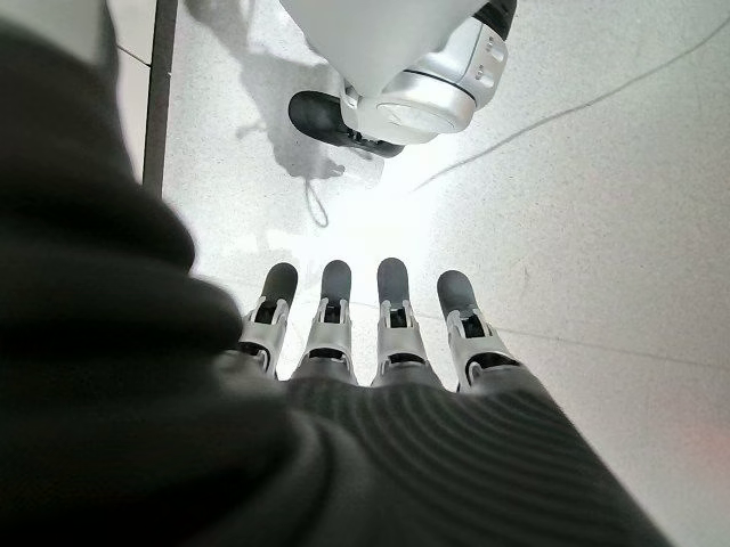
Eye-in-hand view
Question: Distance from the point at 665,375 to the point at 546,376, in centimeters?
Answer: A string stretched from the point at 546,376 to the point at 665,375 would measure 21 cm.

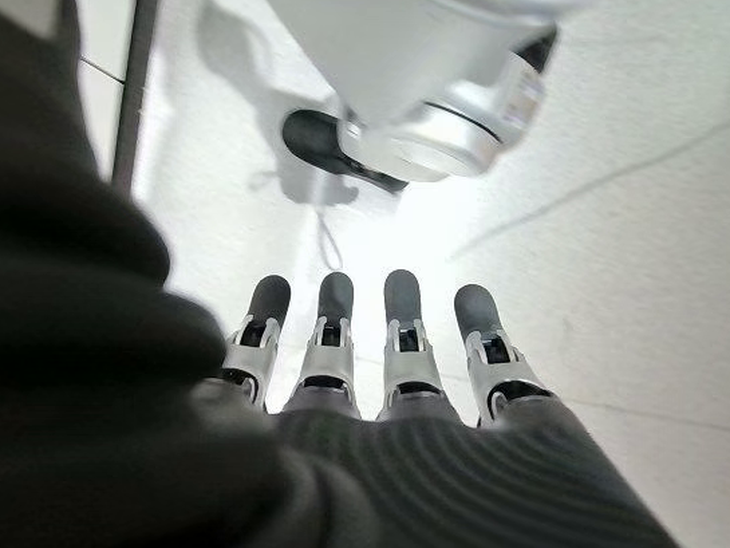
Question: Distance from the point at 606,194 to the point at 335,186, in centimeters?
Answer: A string stretched from the point at 335,186 to the point at 606,194 would measure 35 cm.

